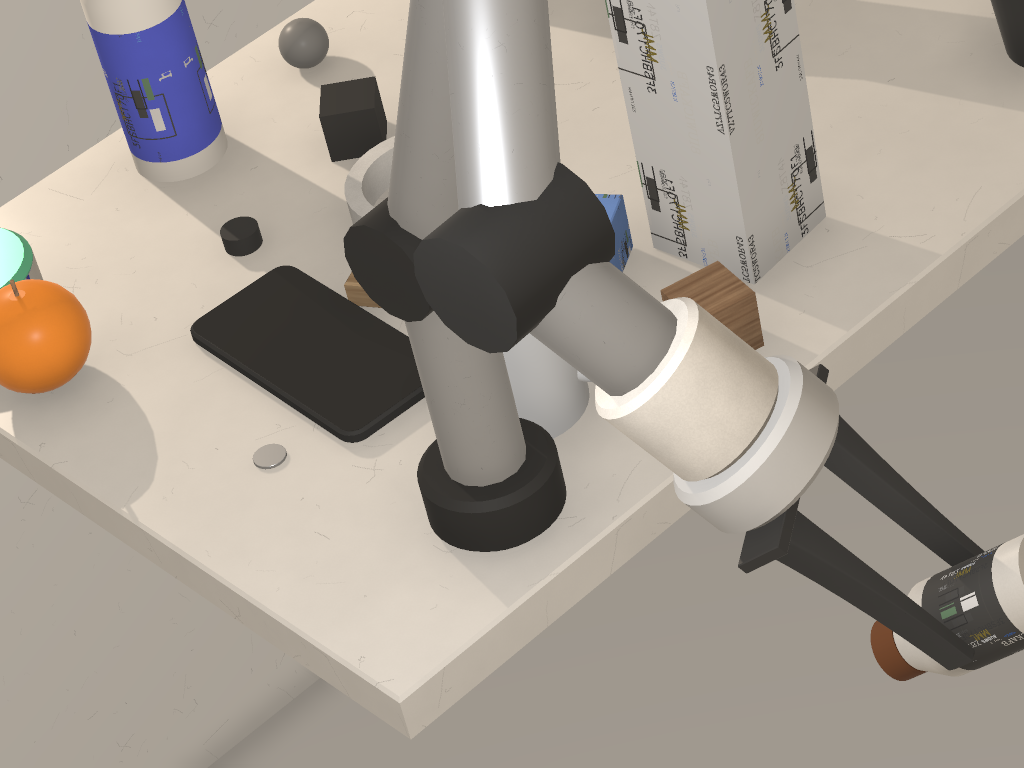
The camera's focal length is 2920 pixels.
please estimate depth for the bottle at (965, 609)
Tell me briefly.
The depth is 1.24 m.

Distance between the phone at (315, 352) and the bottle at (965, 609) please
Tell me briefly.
Around 0.49 m.

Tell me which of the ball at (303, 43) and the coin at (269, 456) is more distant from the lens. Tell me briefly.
It's the ball.

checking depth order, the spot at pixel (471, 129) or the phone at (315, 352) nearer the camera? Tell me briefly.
The spot at pixel (471, 129) is closest.

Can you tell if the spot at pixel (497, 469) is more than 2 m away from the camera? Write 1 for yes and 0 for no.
0

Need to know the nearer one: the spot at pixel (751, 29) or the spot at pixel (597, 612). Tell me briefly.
It's the spot at pixel (751, 29).

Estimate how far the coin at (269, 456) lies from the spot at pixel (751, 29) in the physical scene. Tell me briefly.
Best guess: 0.34 m.

